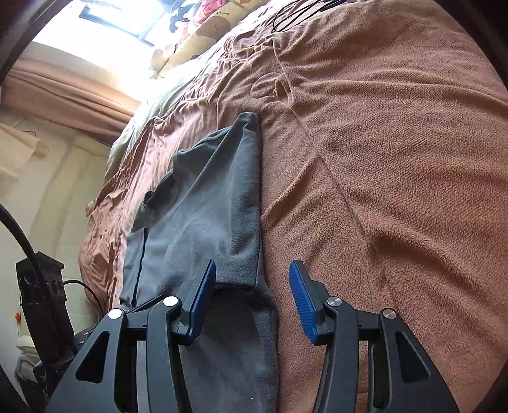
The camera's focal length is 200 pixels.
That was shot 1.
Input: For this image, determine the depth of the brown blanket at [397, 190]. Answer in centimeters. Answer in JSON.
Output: {"answer_cm": 10.8}
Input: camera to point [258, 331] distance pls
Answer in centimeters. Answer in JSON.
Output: {"answer_cm": 14.2}
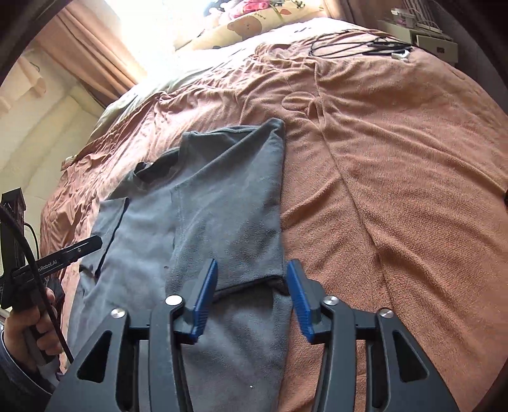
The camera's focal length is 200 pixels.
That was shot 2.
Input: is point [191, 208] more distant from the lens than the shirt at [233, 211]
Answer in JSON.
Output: {"answer": true}
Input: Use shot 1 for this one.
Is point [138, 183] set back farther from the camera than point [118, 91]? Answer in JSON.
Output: {"answer": false}
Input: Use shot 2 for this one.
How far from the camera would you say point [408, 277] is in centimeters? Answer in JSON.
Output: {"answer_cm": 12.3}
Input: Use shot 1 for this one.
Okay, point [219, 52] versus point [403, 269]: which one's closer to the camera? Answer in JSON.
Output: {"answer": "point [403, 269]"}
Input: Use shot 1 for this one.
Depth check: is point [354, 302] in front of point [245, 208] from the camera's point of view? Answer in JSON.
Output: {"answer": true}
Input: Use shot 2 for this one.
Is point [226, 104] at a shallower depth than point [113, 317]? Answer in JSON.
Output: {"answer": false}
